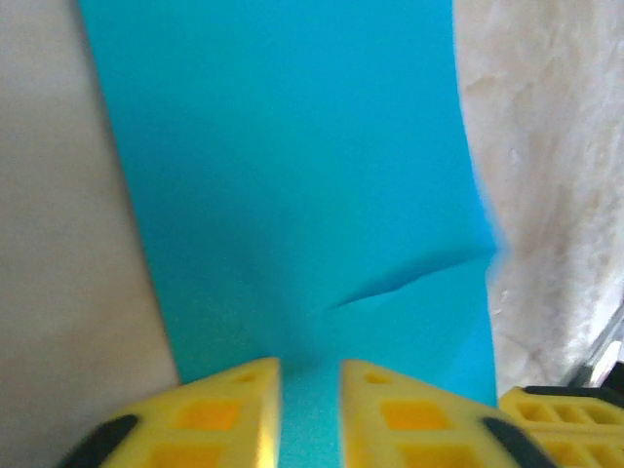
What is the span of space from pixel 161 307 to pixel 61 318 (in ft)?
0.05

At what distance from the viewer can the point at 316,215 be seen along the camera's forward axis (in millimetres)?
92

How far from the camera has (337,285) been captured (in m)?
0.10

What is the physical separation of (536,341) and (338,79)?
25.2 cm

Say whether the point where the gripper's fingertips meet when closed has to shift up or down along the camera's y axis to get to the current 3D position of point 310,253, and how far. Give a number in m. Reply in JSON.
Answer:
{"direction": "up", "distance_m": 0.030}

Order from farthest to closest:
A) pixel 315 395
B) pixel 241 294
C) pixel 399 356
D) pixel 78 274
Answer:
pixel 399 356
pixel 315 395
pixel 241 294
pixel 78 274

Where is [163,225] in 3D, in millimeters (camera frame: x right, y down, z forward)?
(-26, -2, 69)

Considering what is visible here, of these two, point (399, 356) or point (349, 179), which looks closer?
point (349, 179)

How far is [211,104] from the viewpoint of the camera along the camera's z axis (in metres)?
0.07

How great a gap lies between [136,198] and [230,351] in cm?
4.0

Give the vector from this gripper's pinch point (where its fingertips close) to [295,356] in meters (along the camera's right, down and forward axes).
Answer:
(-0.003, -0.004, 0.003)

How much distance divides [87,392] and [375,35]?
0.320 feet

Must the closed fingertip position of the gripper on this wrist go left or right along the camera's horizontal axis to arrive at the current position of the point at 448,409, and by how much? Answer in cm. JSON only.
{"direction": "right", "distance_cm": 2.4}

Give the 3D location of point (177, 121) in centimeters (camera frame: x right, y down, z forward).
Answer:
(-2.2, -2.0, 6.6)

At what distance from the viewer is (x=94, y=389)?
6.7 cm

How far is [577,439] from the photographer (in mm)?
131

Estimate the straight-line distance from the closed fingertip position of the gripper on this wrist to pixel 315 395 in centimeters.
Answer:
1.5

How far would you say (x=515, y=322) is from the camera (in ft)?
0.71

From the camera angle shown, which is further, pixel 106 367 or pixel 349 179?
pixel 349 179

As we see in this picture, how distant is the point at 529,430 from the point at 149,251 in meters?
0.14

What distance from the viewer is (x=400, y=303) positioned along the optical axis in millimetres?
122

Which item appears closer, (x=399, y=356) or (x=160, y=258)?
(x=160, y=258)

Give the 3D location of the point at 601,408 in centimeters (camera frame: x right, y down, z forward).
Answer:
(11.3, 6.5, 14.5)

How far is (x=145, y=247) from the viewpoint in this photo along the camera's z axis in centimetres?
6.7

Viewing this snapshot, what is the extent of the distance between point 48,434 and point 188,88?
0.207ft

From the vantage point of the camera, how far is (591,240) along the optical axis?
0.30 m

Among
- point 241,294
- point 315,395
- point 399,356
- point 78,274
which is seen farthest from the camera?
point 399,356
